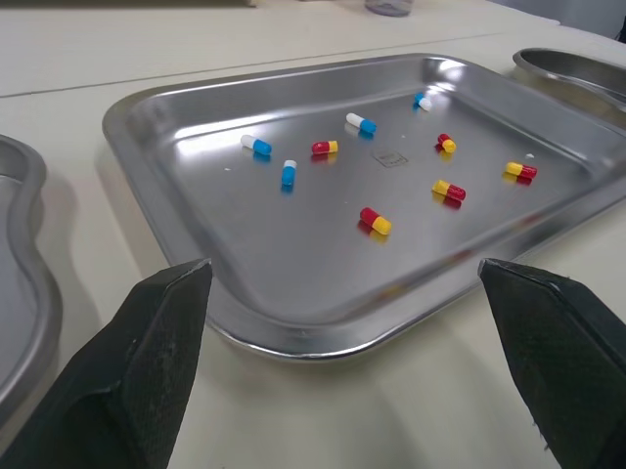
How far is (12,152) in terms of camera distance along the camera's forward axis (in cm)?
17.8

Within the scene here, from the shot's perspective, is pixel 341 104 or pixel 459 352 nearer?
pixel 459 352

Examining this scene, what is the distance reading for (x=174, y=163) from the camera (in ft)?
0.72

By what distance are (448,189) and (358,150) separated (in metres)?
0.07

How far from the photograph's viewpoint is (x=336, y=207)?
206 millimetres

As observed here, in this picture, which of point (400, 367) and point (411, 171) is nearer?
point (400, 367)

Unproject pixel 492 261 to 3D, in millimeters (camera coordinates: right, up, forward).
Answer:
(46, -7, 100)

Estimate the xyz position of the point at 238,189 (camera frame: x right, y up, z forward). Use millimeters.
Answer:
(-42, 26, 209)

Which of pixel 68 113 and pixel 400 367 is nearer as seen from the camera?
pixel 400 367

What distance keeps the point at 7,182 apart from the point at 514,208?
26.9 cm

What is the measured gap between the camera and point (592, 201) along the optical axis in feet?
0.63

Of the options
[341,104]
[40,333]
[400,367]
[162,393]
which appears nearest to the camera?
[162,393]

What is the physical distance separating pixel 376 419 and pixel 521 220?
0.15 m

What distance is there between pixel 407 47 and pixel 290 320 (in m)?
0.40

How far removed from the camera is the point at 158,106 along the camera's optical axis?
0.766 ft

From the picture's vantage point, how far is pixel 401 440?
12.2 centimetres

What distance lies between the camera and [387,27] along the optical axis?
497mm

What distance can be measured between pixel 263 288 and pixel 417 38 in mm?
438

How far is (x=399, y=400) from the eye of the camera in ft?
0.43

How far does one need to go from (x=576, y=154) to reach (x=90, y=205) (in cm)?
31.4

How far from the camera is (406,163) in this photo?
24.8 cm

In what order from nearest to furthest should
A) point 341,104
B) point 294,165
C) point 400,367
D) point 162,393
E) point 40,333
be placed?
point 162,393 < point 40,333 < point 400,367 < point 294,165 < point 341,104

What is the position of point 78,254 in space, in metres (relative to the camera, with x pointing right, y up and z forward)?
(-0.102, -0.008, 0.164)
